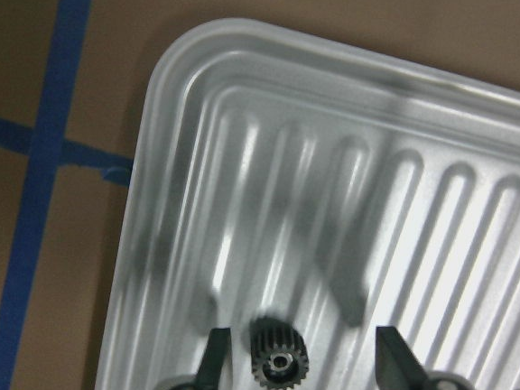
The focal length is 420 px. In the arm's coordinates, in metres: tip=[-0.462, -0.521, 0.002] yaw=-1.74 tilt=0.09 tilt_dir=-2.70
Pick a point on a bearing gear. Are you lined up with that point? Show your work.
Bearing gear: at (272, 362)
Going straight down, the gripper lands at: (302, 349)
Error right in the image: about -0.012 m
Error up in the image: about -0.002 m
Image right, in the arm's axes = (cos(yaw), sin(yaw)) = (cos(-1.74), sin(-1.74)) = (-0.168, -0.986)
Image up, in the arm's axes = (-sin(yaw), cos(yaw)) = (0.986, -0.168)
Move = error right * image right + error up * image up = -0.012 * (-0.168, -0.986) + (-0.002) * (0.986, -0.168) = (0.000, 0.012) m
Target = tip + move = (-0.462, -0.521) + (0.000, 0.012) = (-0.462, -0.509) m
Distance to move = sqrt(0.000^2 + 0.012^2) = 0.012 m
Lined up (within 0.02 m)? 0.012 < 0.02, so yes
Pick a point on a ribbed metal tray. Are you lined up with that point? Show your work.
Ribbed metal tray: at (433, 217)
Going straight down, the gripper lands at: (302, 349)
Error right in the image: about 0.049 m
Error up in the image: about 0.050 m
Image right, in the arm's axes = (cos(yaw), sin(yaw)) = (cos(-1.74), sin(-1.74)) = (-0.168, -0.986)
Image up, in the arm's axes = (-sin(yaw), cos(yaw)) = (0.986, -0.168)
Move = error right * image right + error up * image up = 0.049 * (-0.168, -0.986) + 0.050 * (0.986, -0.168) = (0.041, -0.057) m
Target = tip + move = (-0.462, -0.521) + (0.041, -0.057) = (-0.421, -0.578) m
Distance to move = sqrt(0.041^2 + (-0.057)^2) = 0.070 m
Lined up (within 0.02 m)? 0.070 >= 0.02, so no
